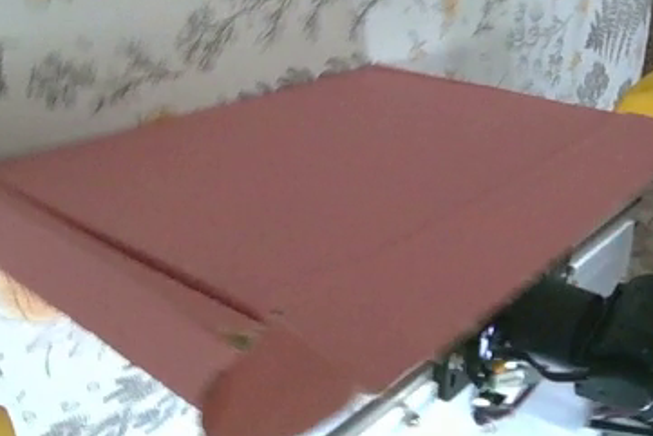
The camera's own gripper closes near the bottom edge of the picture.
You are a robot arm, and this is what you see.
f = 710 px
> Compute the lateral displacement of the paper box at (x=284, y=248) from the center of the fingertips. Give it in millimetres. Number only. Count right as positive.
-17
